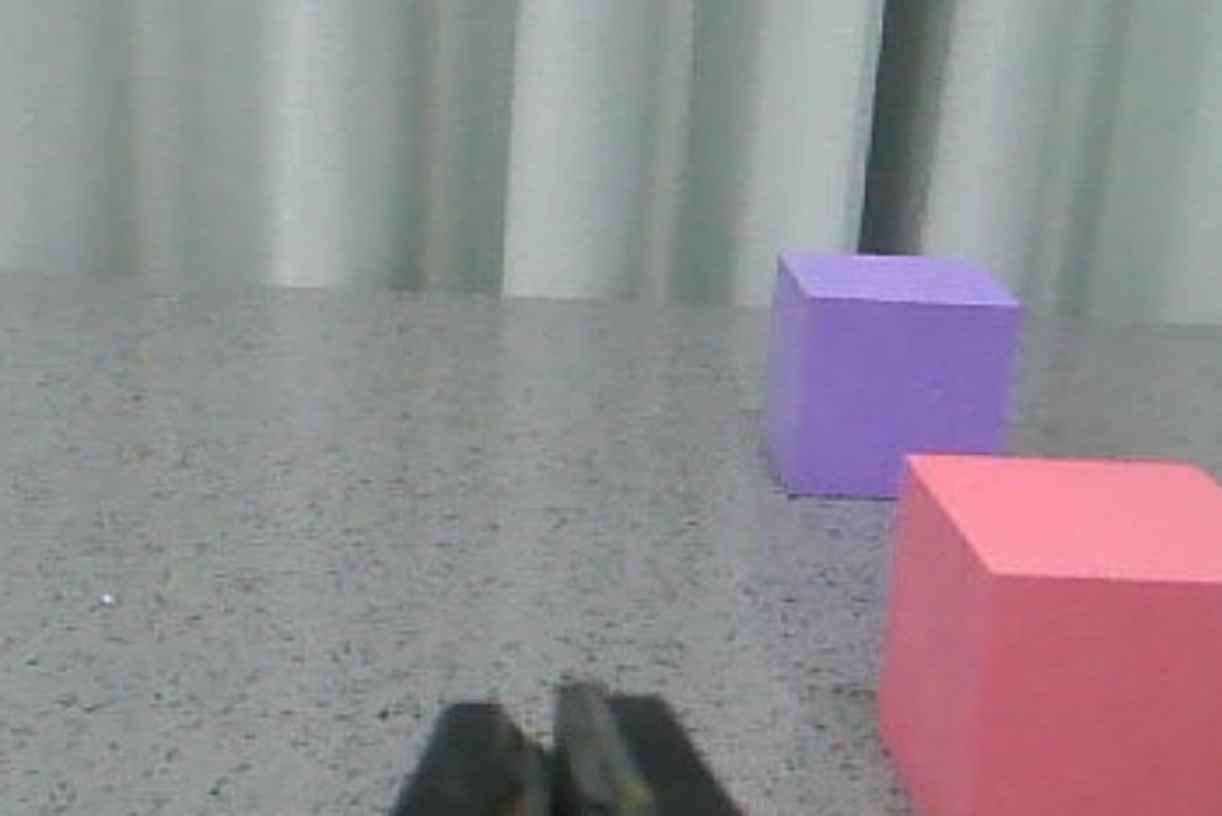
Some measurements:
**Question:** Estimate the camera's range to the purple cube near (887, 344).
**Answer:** Roughly 478 mm.

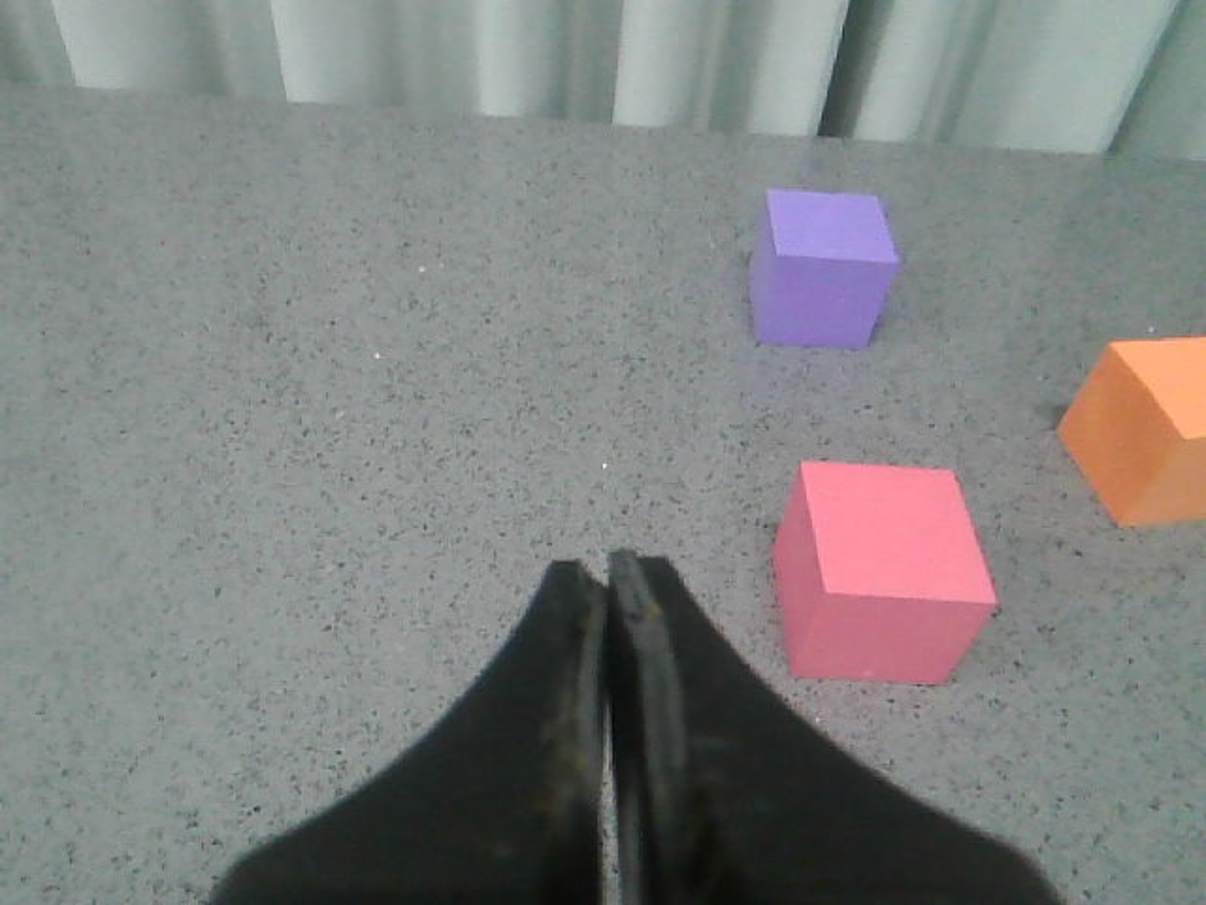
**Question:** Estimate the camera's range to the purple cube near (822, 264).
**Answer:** Roughly 456 mm.

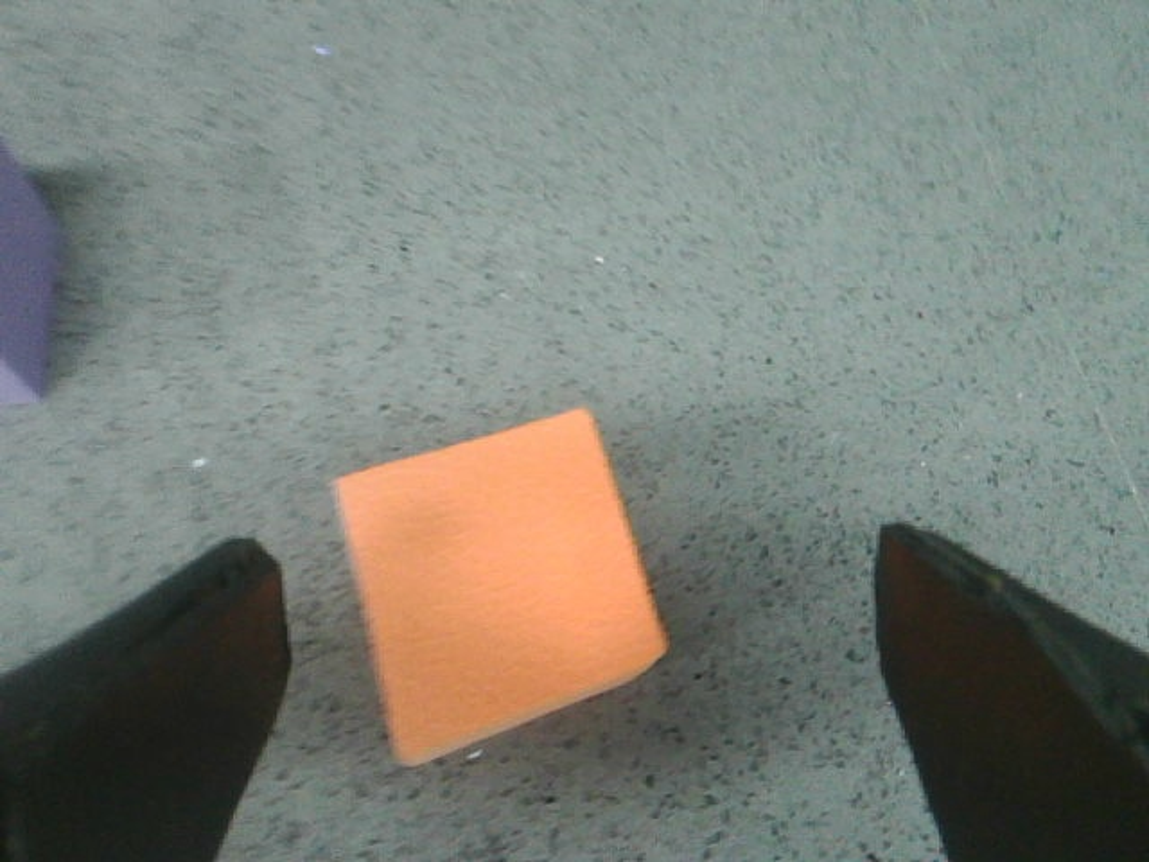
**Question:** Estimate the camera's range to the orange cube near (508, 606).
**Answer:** Roughly 172 mm.

